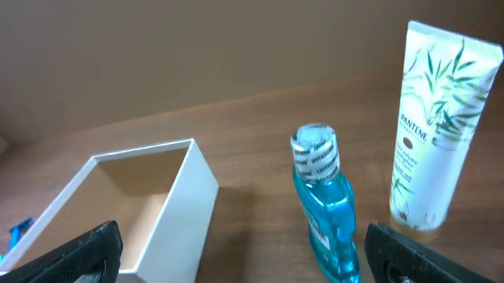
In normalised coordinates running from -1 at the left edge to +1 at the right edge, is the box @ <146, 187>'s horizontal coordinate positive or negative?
negative
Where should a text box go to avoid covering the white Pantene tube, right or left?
left
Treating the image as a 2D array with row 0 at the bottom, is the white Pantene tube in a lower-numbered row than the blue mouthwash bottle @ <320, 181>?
no
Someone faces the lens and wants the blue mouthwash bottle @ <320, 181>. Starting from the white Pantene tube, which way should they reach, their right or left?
right
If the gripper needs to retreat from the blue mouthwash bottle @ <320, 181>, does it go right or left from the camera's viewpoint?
left
